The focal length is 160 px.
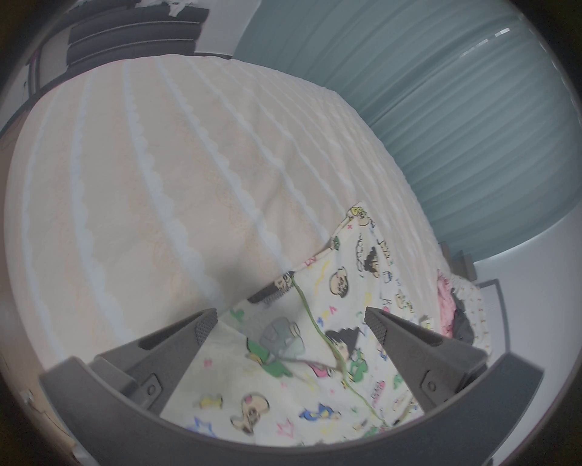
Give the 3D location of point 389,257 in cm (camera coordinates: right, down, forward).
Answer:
(21.4, 5.3, 30.2)

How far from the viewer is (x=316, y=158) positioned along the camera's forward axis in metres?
0.279

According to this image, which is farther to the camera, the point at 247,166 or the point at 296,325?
the point at 247,166

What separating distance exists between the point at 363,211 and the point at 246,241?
0.236 metres

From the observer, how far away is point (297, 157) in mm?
246

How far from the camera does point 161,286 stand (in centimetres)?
9.6

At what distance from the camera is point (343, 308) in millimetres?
178

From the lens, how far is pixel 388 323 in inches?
2.47

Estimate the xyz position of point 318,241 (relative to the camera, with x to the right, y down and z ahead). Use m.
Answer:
(0.036, 0.012, 0.202)

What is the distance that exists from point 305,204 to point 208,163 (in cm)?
13.3

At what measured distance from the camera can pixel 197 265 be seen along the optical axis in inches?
4.65

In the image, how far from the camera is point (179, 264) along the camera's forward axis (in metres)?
0.110

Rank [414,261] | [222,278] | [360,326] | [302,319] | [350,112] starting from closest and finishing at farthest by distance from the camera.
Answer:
[222,278] < [302,319] < [360,326] < [414,261] < [350,112]

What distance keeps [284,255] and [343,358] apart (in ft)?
0.466

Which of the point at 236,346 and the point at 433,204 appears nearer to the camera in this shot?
the point at 236,346

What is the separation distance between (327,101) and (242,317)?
2.594 ft

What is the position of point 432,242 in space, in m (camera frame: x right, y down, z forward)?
(0.852, 0.060, 0.741)

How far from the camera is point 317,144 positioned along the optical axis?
1.011ft

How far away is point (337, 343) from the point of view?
0.152 meters

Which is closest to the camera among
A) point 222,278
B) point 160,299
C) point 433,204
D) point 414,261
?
point 160,299

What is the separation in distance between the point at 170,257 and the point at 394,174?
909 millimetres

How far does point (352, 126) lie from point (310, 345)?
30.10 inches
